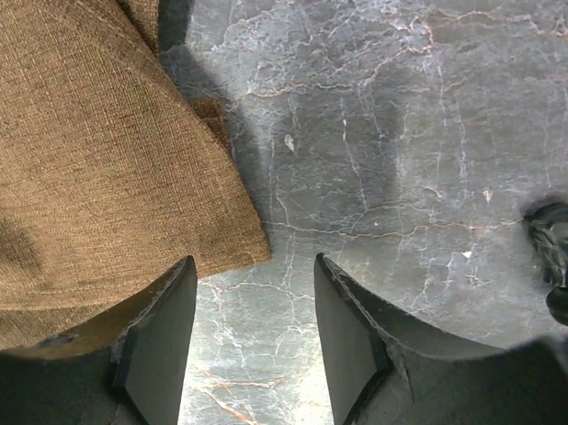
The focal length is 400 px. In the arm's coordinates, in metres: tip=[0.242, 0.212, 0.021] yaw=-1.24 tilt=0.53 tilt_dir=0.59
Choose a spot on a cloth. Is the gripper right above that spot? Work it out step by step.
Cloth: pixel (56, 183)
Spot straight below the gripper: (259, 253)
Error right in the image ≈ -0.077 m
Error up in the image ≈ 0.029 m
Image right, in the arm's axes = (cos(yaw), sin(yaw)) = (cos(-1.24), sin(-1.24)) = (0.325, -0.946)
Image up, in the arm's axes = (-sin(yaw), cos(yaw)) = (0.946, 0.325)
Move = error right · image right + error up · image up = -0.077 · (0.325, -0.946) + 0.029 · (0.946, 0.325) = (0.002, 0.082) m
Target = tip + move = (0.242, 0.212) + (0.002, 0.082) = (0.244, 0.294) m
Length of the move = √(0.002² + 0.082²) = 0.082 m
Lined up (within 0.02 m)? 0.082 ≥ 0.02, so no
